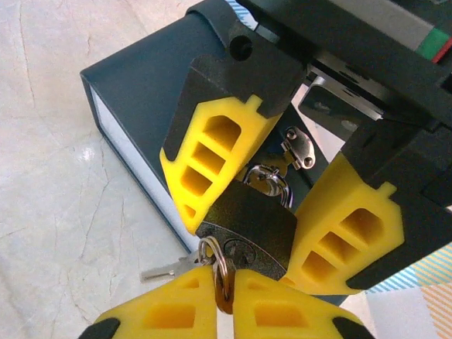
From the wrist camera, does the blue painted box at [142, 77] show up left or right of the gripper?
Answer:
Left.
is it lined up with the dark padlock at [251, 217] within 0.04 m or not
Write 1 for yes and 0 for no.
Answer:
1
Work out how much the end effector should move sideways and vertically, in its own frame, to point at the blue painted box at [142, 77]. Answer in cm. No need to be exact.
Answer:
Left 4 cm, up 5 cm.
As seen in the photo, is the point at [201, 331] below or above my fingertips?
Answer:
Below.
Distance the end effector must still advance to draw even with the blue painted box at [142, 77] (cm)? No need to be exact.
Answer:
About 7 cm.
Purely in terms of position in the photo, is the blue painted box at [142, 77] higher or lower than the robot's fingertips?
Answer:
Higher.
